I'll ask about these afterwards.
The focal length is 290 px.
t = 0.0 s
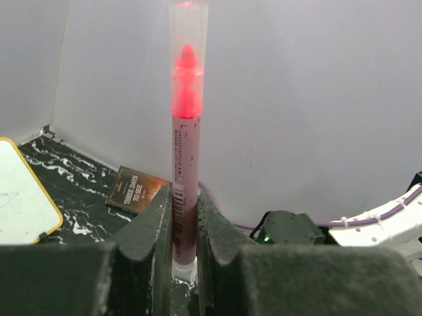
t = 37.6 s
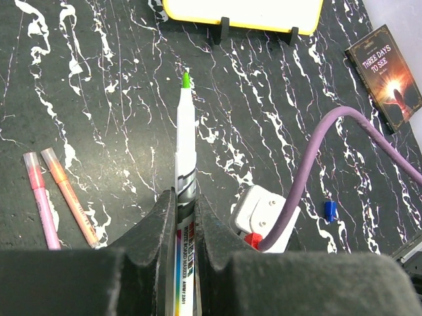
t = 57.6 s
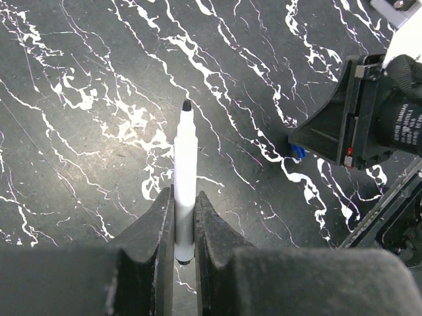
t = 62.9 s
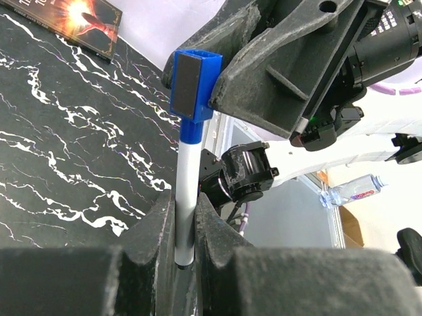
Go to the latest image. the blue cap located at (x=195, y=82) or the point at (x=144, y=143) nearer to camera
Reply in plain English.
I'd say the blue cap located at (x=195, y=82).
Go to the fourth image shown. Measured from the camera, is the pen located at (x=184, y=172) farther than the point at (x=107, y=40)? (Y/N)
N.
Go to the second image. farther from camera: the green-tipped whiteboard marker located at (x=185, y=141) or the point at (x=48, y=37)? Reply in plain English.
I think the point at (x=48, y=37).
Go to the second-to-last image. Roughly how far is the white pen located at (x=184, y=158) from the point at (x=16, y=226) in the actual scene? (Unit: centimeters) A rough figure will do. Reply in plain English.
They're about 22 centimeters apart.
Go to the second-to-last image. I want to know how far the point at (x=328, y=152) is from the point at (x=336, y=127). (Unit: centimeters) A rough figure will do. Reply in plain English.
approx 3 centimeters
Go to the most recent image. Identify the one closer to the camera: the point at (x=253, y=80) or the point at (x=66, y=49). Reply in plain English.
Should be the point at (x=253, y=80).
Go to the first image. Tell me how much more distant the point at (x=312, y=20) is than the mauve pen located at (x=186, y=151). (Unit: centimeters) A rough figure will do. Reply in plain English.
Around 49 centimeters, I think.
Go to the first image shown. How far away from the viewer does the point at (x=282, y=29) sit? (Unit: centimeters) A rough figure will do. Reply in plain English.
It's 62 centimeters away.
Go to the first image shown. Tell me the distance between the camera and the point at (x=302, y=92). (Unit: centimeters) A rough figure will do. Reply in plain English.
About 66 centimeters.
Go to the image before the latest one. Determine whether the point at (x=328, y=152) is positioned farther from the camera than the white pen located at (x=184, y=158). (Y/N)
Y.
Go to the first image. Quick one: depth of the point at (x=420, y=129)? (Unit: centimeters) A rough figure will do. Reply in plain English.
Looks like 64 centimeters.
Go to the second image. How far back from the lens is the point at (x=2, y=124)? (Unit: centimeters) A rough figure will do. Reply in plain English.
About 28 centimeters.
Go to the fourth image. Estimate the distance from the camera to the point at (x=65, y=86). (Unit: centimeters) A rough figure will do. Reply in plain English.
Approximately 43 centimeters.
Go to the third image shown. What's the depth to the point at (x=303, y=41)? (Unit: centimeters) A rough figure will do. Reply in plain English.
I'd estimate 39 centimeters.
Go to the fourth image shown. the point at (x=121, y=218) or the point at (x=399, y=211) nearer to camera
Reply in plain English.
The point at (x=121, y=218) is closest.
